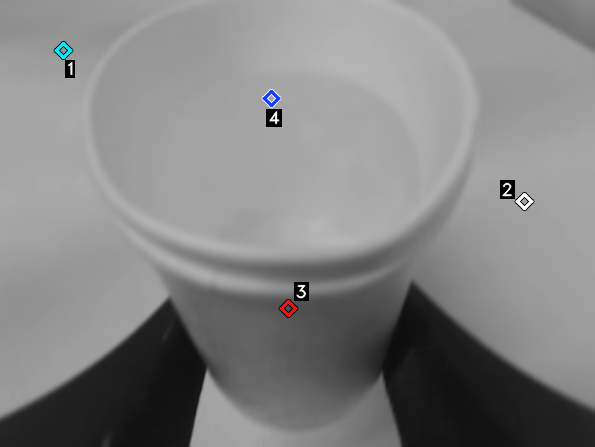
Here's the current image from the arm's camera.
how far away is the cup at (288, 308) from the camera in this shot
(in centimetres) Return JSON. {"result_cm": 6.7}
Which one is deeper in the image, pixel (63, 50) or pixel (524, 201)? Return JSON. {"result": "pixel (63, 50)"}
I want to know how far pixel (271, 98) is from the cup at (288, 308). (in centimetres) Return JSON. {"result_cm": 5.6}
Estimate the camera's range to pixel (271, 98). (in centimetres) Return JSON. {"result_cm": 10.6}
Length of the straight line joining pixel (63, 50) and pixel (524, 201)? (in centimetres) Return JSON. {"result_cm": 32.2}
